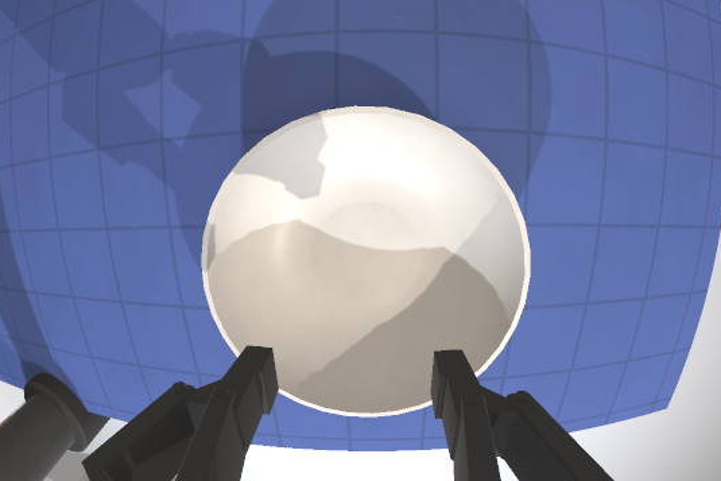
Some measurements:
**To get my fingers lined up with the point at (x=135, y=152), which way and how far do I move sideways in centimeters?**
left 14.6 cm

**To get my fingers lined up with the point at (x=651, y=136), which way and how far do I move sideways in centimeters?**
right 19.2 cm

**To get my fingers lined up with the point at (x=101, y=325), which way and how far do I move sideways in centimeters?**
left 20.8 cm

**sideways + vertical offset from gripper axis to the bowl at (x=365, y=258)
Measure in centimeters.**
right 0.2 cm; up 1.6 cm

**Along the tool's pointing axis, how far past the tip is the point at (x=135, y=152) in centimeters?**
9.2 cm

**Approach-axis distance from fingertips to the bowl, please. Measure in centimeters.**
8.9 cm

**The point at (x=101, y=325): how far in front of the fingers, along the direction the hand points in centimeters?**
9.1 cm

